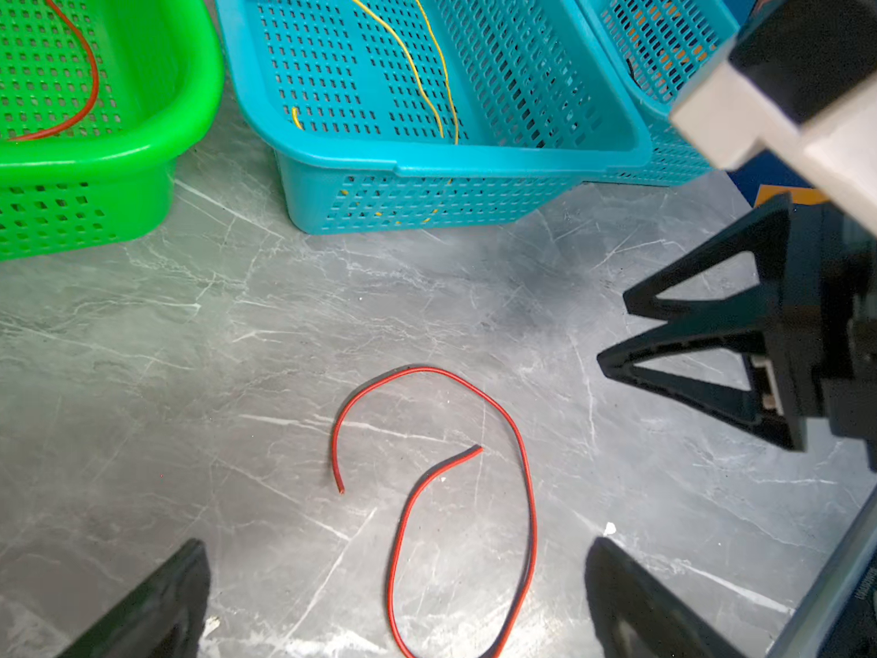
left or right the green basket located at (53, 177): left
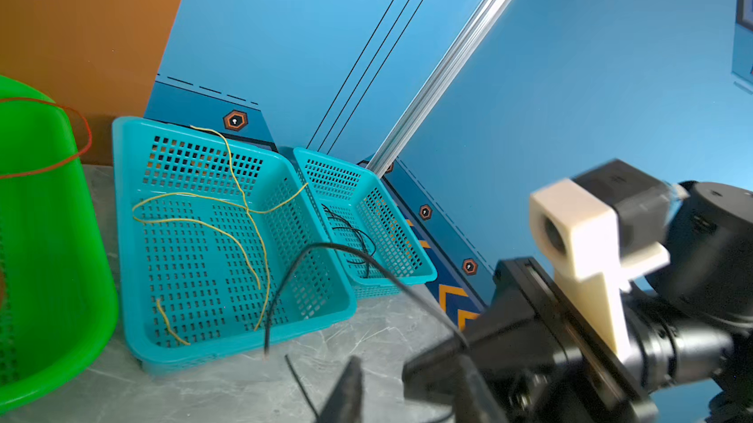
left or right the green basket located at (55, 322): left
